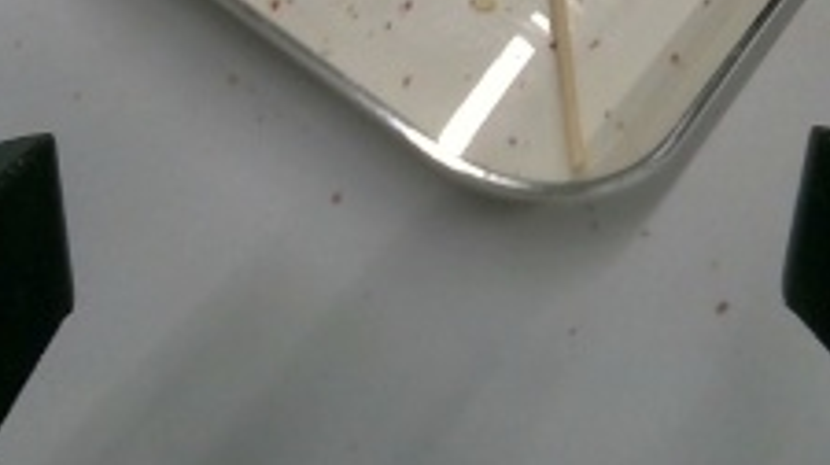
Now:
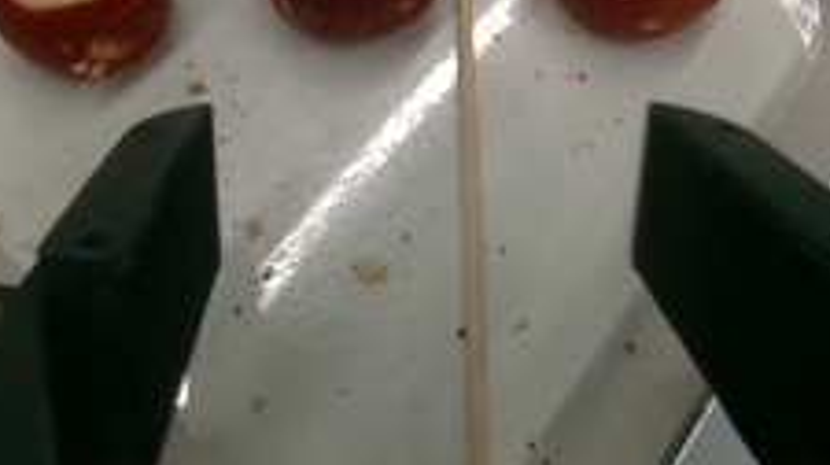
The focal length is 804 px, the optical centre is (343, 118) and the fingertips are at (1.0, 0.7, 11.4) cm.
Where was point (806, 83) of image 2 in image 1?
out of view
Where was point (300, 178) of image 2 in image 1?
out of view
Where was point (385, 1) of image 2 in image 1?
out of view
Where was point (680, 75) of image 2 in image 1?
out of view
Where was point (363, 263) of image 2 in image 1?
[478, 0]
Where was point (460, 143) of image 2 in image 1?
out of view
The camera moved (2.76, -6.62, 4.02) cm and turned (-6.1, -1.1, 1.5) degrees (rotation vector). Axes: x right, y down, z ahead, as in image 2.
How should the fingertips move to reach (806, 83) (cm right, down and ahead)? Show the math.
In image 1: out of view, so can't triangulate
Depth by eye ~ 14.0 cm
Right of the camera = (x - centre x) * depth / focal length = (806 - 343) * 14.0 / 804 = 8.1 cm
Down from the camera = (y - centre y) * depth / focal length = (83 - 118) * 14.0 / 804 = -0.6 cm
From the fingertips = (right, down, depth) - fingertips = (8.1, -0.6, 14.0) - (1.0, 0.7, 11.4) = (7.1, -1.3, 2.6) cm
Is that point where the fingertips would close? no
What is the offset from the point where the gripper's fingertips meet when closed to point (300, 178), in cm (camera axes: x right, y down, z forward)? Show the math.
In image 1: out of view, so can't triangulate
Depth by eye ~ 13.1 cm
Right of the camera = (x - centre x) * depth / focal length = (300 - 343) * 13.1 / 804 = -0.7 cm
Down from the camera = (y - centre y) * depth / focal length = (178 - 118) * 13.1 / 804 = 1.0 cm
From the fingertips = (right, down, depth) - fingertips = (-0.7, 1.0, 13.1) - (1.0, 0.7, 11.4) = (-1.7, 0.3, 1.7) cm
Is that point where the fingertips would close? no
